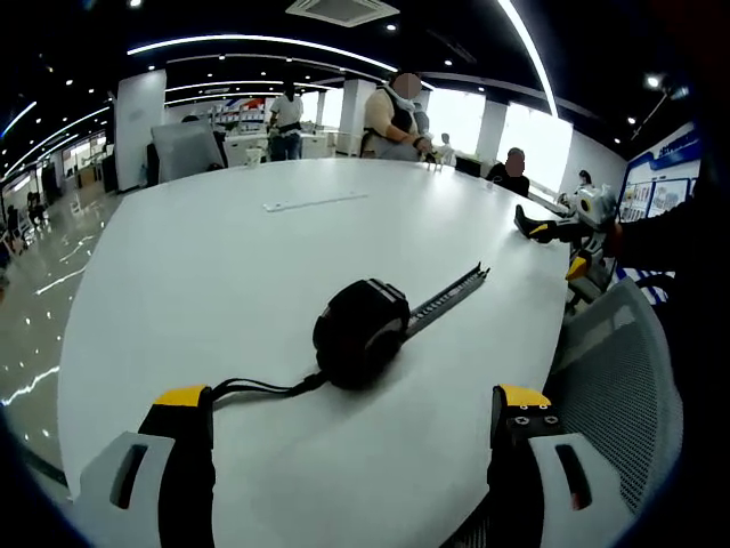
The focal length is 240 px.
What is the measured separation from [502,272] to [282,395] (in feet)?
1.481

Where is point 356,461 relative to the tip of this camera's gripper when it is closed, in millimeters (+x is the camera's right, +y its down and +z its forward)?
(-6, 89, 36)

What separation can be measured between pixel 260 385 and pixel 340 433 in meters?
0.079

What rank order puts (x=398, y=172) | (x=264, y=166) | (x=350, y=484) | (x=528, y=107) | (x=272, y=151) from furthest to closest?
1. (x=528, y=107)
2. (x=272, y=151)
3. (x=398, y=172)
4. (x=264, y=166)
5. (x=350, y=484)

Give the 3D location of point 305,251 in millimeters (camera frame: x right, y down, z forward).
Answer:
(-89, -42, 391)

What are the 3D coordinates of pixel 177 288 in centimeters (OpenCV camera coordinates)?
(-25.9, 1.6, 27.3)

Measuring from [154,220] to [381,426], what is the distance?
0.644 metres

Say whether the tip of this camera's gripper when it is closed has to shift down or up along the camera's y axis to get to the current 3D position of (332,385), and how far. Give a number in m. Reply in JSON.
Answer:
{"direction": "down", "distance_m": 0.042}

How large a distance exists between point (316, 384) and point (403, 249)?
30.7cm

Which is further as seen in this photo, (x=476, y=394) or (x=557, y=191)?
(x=557, y=191)

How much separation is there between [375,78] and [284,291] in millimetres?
6488

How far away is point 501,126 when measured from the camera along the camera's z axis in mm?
3751

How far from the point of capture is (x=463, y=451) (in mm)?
163

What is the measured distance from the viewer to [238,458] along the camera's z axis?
13.4 centimetres

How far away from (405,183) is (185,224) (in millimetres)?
804

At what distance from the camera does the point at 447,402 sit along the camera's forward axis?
8.11 inches

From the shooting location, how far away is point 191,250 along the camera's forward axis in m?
0.350

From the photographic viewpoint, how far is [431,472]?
148 mm

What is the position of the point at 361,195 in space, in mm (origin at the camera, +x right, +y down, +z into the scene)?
(5, -239, 684)

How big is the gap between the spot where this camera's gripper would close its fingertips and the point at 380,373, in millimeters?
119

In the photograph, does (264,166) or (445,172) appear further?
(445,172)

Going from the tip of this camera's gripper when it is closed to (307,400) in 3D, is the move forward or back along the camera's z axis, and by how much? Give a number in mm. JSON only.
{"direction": "forward", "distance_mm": 77}

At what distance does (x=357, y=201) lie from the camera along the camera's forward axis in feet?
2.097

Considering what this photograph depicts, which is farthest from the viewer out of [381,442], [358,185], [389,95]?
[389,95]

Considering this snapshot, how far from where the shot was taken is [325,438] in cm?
16.5

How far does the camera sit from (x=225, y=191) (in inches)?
24.31
